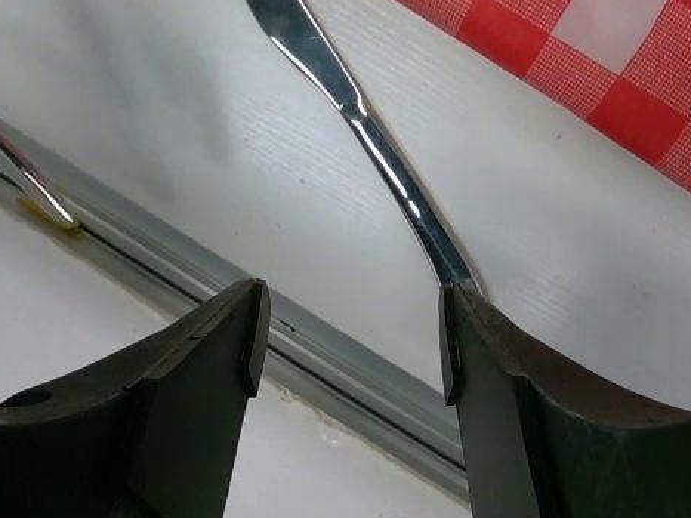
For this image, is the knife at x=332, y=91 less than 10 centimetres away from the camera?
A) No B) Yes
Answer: A) No
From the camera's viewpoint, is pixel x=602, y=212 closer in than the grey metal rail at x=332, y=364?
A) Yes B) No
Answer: A) Yes
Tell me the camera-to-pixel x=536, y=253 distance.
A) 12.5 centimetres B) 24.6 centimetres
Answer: B) 24.6 centimetres
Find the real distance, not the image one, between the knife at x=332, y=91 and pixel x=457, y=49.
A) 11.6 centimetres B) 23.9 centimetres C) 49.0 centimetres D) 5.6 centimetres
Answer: D) 5.6 centimetres
